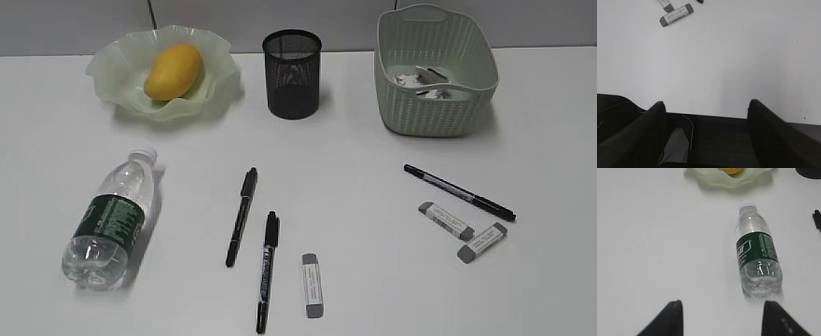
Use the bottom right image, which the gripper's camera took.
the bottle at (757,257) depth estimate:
38.1 cm.
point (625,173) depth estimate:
62.3 cm.
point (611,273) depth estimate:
44.1 cm.
